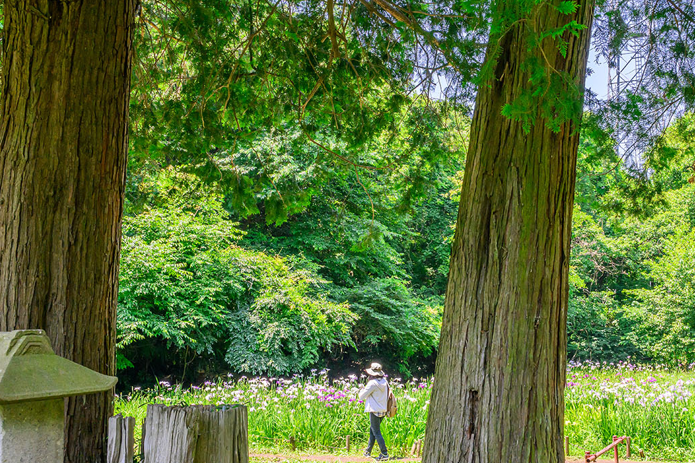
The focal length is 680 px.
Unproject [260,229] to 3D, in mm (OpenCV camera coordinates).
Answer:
(-2483, -27, 20293)

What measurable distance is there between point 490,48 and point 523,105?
754 mm

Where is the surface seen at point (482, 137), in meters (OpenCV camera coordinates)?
(0.77, -0.53, 3.82)

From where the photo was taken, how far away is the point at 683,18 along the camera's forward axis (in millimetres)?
4644

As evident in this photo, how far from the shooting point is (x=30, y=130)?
4.41m

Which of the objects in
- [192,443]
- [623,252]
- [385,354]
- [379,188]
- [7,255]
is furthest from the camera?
[623,252]

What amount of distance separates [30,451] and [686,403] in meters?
10.0

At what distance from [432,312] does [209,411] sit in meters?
16.5

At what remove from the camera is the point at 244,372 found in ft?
54.9

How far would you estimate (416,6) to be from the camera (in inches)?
230

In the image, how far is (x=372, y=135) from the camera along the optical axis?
721 cm

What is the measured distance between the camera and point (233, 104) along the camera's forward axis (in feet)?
24.3

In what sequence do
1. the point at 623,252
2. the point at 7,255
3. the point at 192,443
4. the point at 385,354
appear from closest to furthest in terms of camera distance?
the point at 192,443, the point at 7,255, the point at 385,354, the point at 623,252

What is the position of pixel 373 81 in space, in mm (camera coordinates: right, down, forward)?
(285, -1491, 6995)

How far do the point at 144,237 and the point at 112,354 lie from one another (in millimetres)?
11936

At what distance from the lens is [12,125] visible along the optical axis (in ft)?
14.7

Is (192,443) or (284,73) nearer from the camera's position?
(192,443)

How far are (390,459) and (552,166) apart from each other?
675cm

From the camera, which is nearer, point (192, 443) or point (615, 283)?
point (192, 443)

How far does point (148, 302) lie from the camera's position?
15768mm

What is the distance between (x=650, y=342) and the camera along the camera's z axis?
22493 millimetres

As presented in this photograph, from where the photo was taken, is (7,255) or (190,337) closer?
(7,255)

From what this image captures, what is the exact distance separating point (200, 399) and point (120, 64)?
1049 cm
